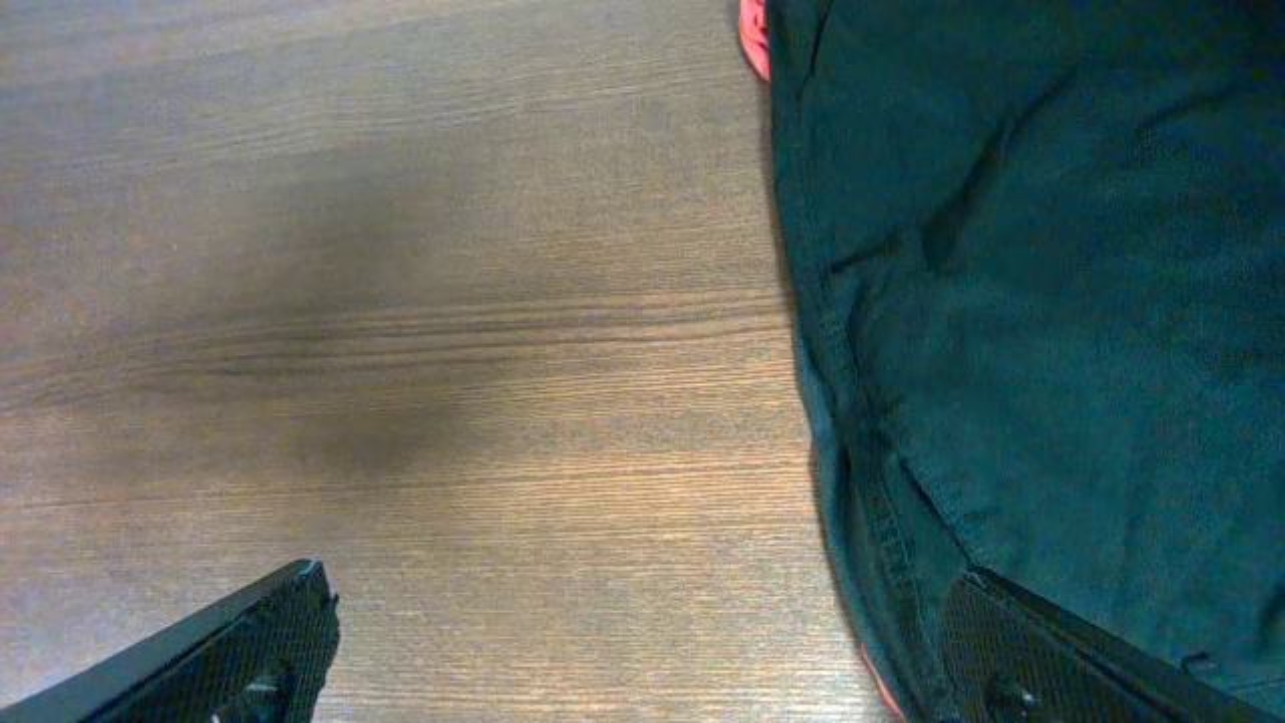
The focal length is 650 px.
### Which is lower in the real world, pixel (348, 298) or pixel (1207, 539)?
pixel (348, 298)

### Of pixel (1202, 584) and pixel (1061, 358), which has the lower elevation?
pixel (1202, 584)

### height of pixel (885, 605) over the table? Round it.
1 inch

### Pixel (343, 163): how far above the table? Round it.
0 inches

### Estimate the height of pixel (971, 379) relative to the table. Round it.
2 inches

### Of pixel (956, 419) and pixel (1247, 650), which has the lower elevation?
pixel (1247, 650)

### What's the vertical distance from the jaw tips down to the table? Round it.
9 inches

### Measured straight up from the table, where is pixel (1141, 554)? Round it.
1 inch

